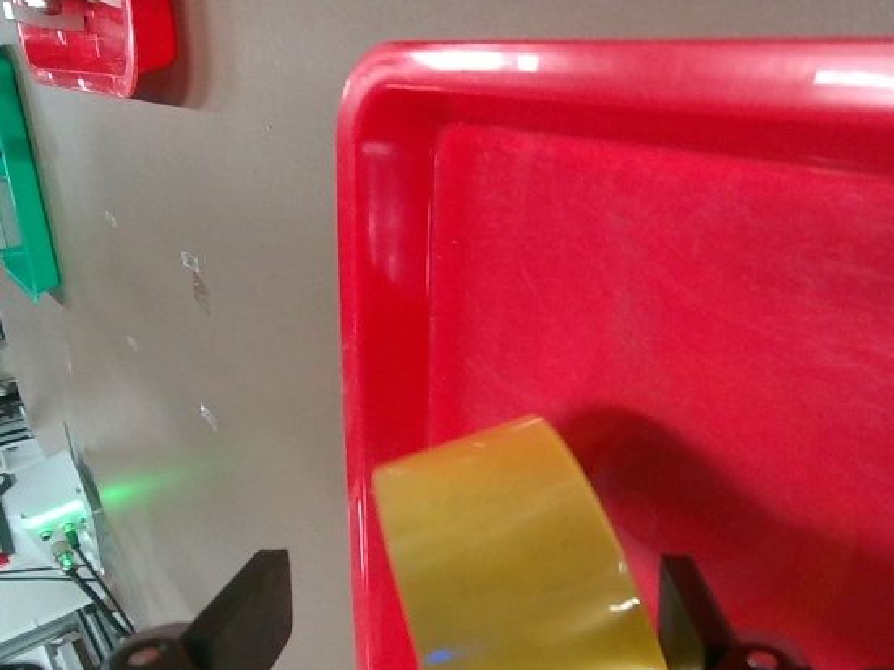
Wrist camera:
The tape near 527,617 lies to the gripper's right.
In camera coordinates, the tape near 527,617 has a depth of 5.5 inches.
